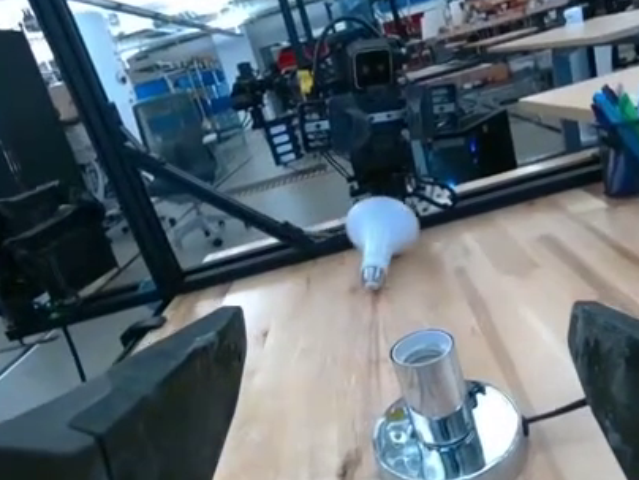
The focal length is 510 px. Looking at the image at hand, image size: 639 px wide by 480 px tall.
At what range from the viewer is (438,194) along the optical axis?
72.8 cm

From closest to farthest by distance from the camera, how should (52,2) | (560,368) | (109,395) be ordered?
(109,395), (560,368), (52,2)

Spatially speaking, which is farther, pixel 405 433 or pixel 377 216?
pixel 377 216

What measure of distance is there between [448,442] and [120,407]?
273 millimetres

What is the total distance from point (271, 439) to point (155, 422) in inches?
13.77

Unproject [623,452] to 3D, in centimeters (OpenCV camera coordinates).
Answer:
(5.5, 3.8, 8.7)

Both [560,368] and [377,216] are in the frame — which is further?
[377,216]

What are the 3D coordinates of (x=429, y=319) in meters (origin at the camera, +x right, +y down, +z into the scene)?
(0.108, 0.077, 0.493)

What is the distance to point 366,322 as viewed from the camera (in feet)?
1.746

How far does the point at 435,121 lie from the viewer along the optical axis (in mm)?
588

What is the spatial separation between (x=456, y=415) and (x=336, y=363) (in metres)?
0.187

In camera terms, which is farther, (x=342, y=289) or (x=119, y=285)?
(x=119, y=285)

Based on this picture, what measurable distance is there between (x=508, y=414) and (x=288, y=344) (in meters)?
0.272

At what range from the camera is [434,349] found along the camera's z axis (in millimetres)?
303

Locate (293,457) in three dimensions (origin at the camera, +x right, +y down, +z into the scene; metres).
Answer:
(-0.018, 0.157, 0.373)

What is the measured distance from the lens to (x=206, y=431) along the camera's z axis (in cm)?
8.9

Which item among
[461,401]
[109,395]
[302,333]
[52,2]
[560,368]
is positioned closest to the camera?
[109,395]

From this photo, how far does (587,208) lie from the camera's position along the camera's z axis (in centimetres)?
62.6

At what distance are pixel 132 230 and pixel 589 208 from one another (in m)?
0.631

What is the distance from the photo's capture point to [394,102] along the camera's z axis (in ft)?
1.881

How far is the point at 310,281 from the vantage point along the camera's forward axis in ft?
2.258

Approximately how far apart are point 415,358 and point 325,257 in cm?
46.2

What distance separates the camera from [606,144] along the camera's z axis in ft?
2.052
